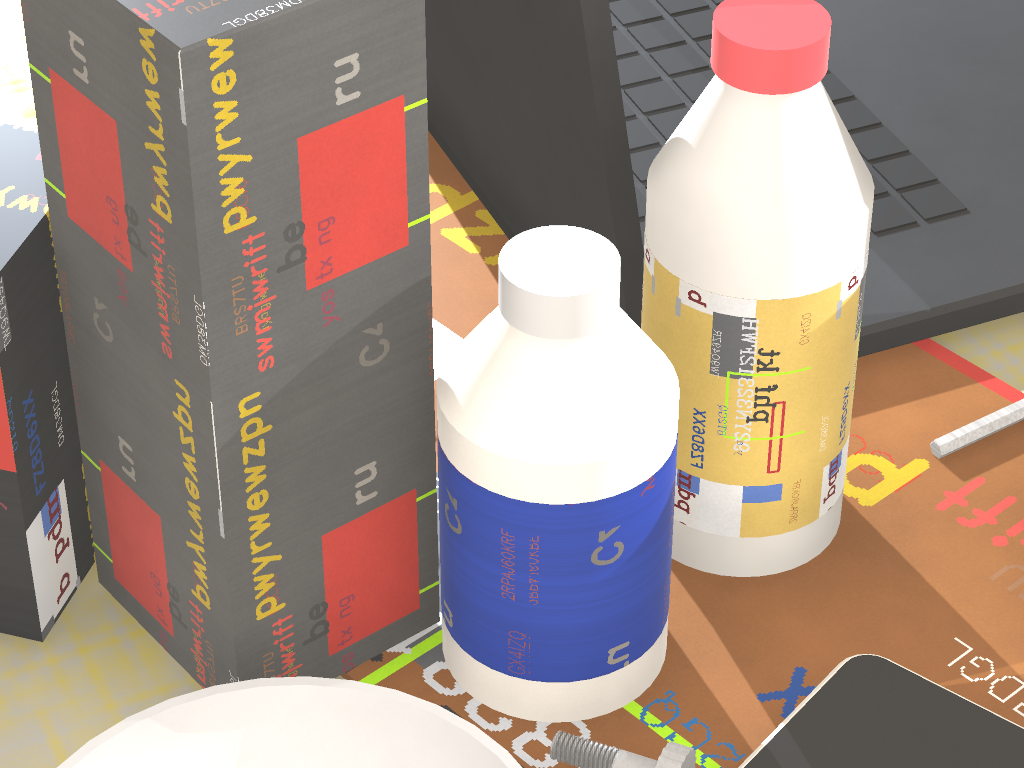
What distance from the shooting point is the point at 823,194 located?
0.668 meters

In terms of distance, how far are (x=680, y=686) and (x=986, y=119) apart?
29.0cm

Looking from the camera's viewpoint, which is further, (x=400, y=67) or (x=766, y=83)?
(x=766, y=83)

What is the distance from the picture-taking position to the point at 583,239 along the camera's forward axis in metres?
0.644

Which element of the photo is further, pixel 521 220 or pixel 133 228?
pixel 521 220

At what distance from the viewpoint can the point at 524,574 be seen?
0.661m

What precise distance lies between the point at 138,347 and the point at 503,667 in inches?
5.10

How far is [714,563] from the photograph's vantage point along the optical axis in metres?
0.736

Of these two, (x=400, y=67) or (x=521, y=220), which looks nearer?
(x=400, y=67)

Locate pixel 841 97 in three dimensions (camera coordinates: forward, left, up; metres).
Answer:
(0.913, -0.116, 0.100)

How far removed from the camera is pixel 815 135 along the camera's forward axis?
2.183 ft

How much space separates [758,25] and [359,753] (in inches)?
8.30

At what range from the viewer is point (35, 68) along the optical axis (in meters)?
0.627

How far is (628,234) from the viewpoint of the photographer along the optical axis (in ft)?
2.447

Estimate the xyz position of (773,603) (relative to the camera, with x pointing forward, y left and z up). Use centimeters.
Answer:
(72.9, -7.3, -6.2)

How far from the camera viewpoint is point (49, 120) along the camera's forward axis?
0.633 metres

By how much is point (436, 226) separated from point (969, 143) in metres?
0.185
